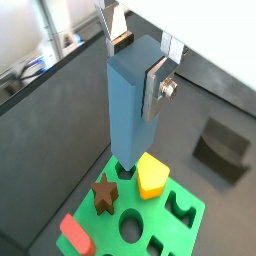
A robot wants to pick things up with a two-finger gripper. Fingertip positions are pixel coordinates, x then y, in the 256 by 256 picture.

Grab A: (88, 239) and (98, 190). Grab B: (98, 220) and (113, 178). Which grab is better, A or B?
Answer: B

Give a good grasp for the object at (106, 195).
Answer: [[90, 204], [121, 187]]

